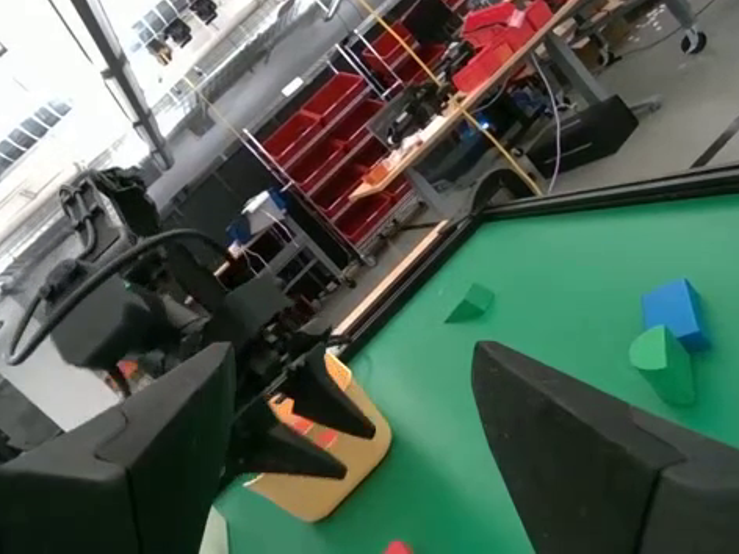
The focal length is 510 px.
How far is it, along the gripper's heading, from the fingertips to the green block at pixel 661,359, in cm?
15.3 cm
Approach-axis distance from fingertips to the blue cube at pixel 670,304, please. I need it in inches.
8.2 in
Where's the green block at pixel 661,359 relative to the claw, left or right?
Right
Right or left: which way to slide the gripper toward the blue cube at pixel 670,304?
Right
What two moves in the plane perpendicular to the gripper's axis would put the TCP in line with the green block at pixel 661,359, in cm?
19.2 cm right, 8.9 cm down
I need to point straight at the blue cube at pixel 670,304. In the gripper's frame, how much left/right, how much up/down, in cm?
23.3 cm right, 8.0 cm down
